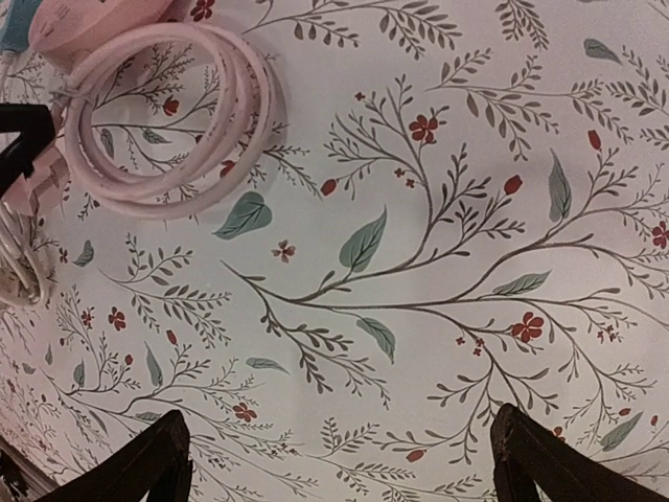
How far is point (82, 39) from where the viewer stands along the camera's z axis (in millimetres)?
128

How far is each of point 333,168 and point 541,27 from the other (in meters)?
0.13

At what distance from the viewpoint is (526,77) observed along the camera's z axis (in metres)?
0.14

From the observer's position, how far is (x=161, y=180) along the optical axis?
5.58 inches

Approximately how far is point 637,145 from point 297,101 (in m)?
0.17

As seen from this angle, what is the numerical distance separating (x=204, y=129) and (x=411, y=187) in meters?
0.11

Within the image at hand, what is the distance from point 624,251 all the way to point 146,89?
0.28 metres

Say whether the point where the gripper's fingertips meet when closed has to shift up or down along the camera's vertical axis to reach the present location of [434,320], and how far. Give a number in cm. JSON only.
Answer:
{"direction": "up", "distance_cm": 1.9}

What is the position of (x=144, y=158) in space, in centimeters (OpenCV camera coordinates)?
(-11.1, -5.2, 18.2)

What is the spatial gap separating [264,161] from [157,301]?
10.6 centimetres

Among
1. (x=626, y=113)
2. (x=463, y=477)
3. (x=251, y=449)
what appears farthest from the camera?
(x=251, y=449)

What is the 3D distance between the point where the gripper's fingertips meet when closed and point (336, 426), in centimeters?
9.9

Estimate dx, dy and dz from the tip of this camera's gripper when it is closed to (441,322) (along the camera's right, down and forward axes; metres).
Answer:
(0.048, -0.018, 0.068)

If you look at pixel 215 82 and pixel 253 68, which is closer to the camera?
pixel 253 68

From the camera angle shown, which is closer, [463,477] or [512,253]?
[512,253]

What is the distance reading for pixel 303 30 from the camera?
0.507 ft

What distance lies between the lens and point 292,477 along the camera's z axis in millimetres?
194

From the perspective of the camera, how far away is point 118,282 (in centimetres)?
19.9

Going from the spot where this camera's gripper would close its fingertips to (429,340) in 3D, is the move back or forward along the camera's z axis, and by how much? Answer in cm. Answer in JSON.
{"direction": "forward", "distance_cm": 7.1}

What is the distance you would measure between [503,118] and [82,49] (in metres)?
0.21

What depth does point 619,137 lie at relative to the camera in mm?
130

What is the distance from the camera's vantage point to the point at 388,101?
5.99 inches

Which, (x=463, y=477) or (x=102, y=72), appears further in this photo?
(x=463, y=477)

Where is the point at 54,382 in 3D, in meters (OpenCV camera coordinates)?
(-0.254, 0.120, 0.237)

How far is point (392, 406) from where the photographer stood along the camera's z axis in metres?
0.17

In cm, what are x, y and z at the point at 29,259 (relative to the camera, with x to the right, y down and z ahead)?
(-22.9, 0.8, 19.9)

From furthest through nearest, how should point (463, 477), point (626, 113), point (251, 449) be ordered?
point (251, 449) > point (463, 477) > point (626, 113)
